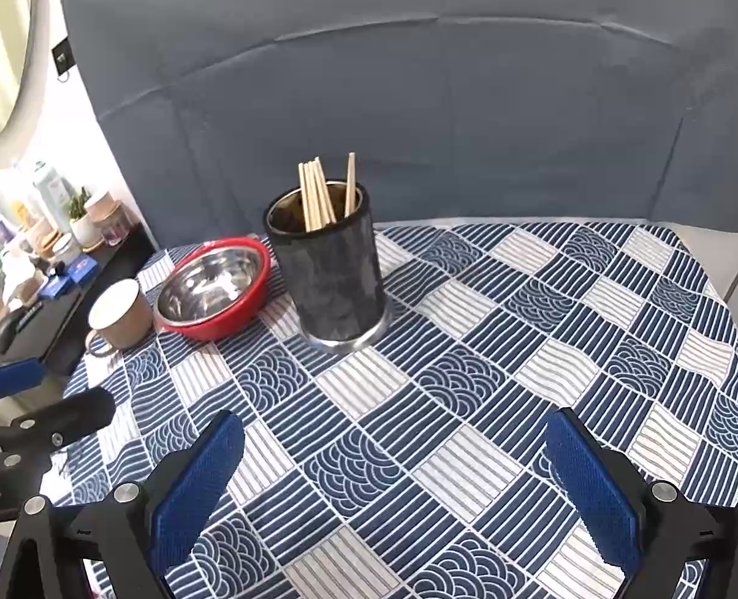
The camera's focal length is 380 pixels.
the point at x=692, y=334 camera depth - 347 millimeters
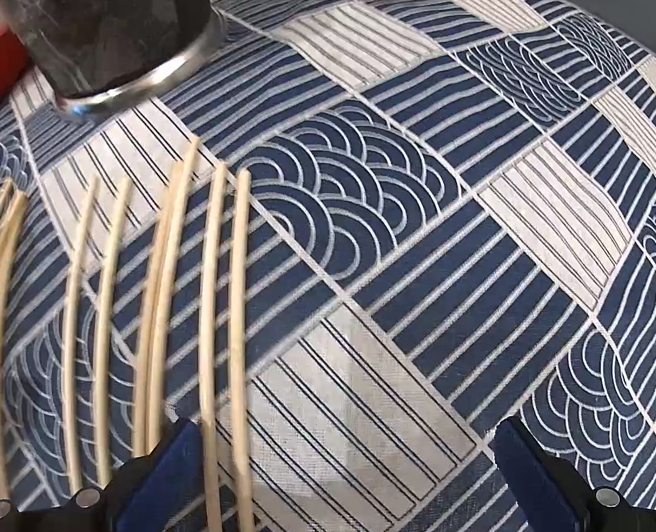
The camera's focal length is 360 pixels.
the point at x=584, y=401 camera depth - 115 millimeters
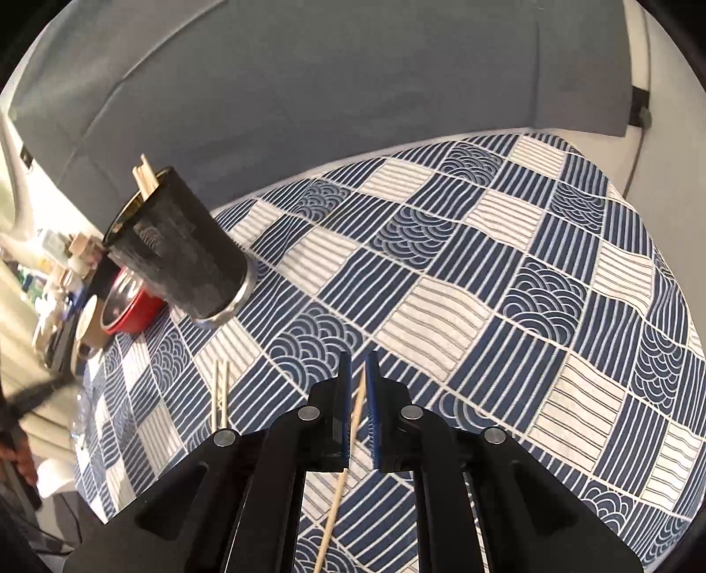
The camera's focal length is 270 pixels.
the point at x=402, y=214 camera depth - 289 millimeters
